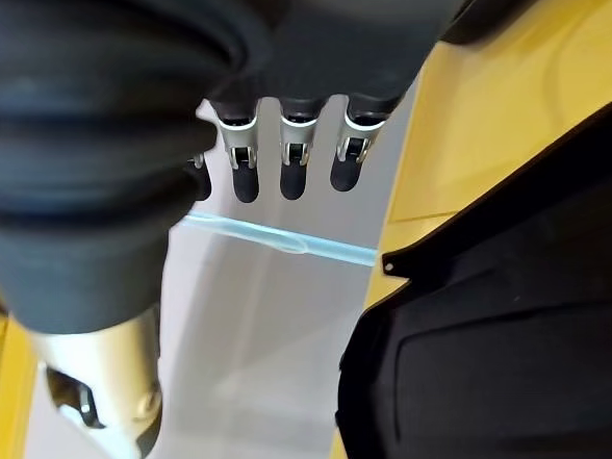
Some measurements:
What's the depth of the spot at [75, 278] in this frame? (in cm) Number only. 5.3
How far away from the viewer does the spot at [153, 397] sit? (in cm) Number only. 7.6
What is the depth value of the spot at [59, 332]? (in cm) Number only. 5.9
